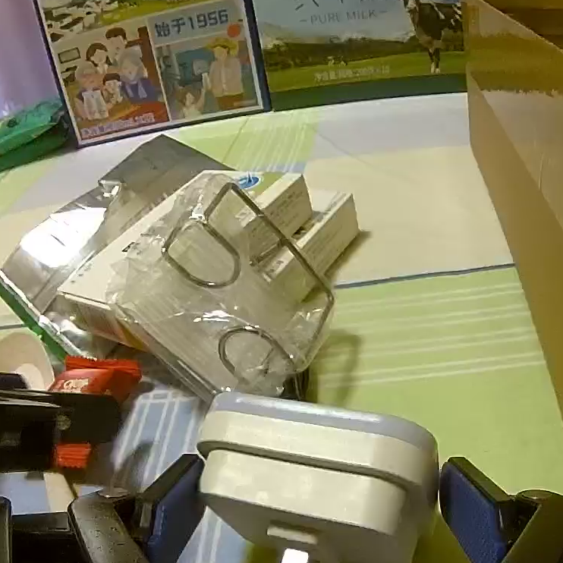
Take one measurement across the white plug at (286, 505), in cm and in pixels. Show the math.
Actual span ≈ 5.2 cm
Opposite edges: (201, 492), (428, 527)
Apparent span = sqrt((428 - 201)^2 + (527 - 492)^2) = 230 px
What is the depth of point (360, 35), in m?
0.496
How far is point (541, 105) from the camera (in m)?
0.186
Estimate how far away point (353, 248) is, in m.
0.326
